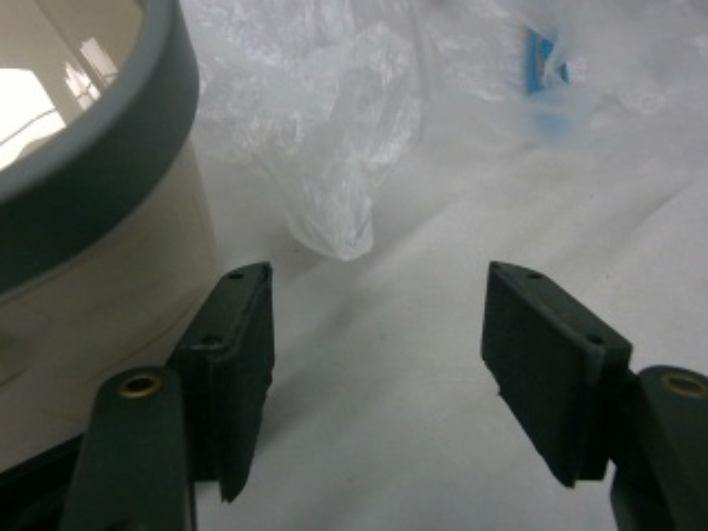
- From where the camera stands, is point (363, 401) or point (136, 390) closer?
- The nearer one is point (136, 390).
- From where the camera stands, is point (113, 242) or point (529, 215) closer?
- The nearer one is point (113, 242).
- From where the camera stands, is point (1, 34) or point (574, 290) closer?
- The nearer one is point (574, 290).
